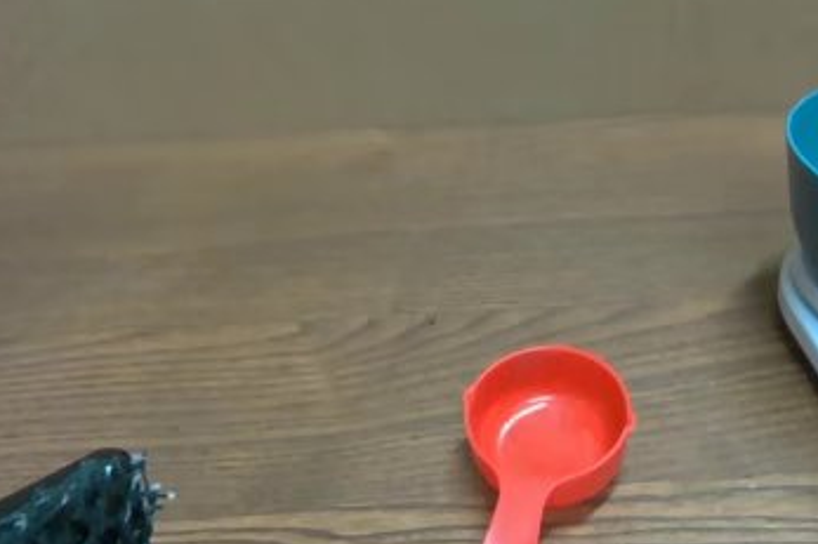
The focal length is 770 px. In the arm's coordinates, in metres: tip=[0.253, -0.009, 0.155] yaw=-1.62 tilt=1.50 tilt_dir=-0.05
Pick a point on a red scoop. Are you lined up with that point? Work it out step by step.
Red scoop: pixel (548, 401)
Going straight down, the gripper lands: below the image
Error right in the image ≈ 0.010 m
Error up in the image ≈ 0.176 m
Image right, in the arm's axes = (cos(yaw), sin(yaw)) = (cos(-1.62), sin(-1.62)) = (-0.049, -0.999)
Image up, in the arm's axes = (-sin(yaw), cos(yaw)) = (0.999, -0.049)
Move = error right * image right + error up * image up = 0.010 * (-0.049, -0.999) + 0.176 * (0.999, -0.049) = (0.175, -0.019) m
New position = tip + move = (0.253, -0.009) + (0.175, -0.019) = (0.428, -0.028) m
Length of the move = sqrt(0.175^2 + (-0.019)^2) = 0.176 m
Lined up (within 0.02 m)? 0.176 >= 0.02, so no
